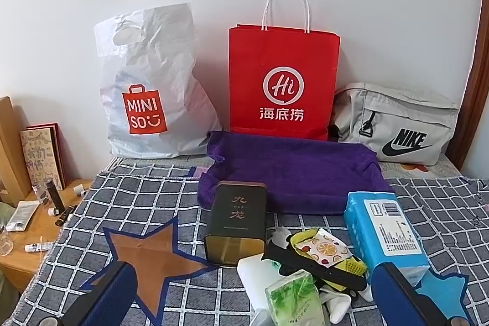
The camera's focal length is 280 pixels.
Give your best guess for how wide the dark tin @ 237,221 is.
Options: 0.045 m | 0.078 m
0.078 m
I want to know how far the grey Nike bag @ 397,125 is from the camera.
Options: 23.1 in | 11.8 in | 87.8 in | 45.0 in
23.1 in
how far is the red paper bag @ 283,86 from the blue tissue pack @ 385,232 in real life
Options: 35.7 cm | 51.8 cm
35.7 cm
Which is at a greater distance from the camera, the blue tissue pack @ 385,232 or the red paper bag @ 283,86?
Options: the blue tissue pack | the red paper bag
the red paper bag
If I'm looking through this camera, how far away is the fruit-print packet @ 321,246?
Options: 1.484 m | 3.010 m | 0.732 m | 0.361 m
0.361 m
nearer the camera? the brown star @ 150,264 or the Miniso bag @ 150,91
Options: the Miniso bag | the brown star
the brown star
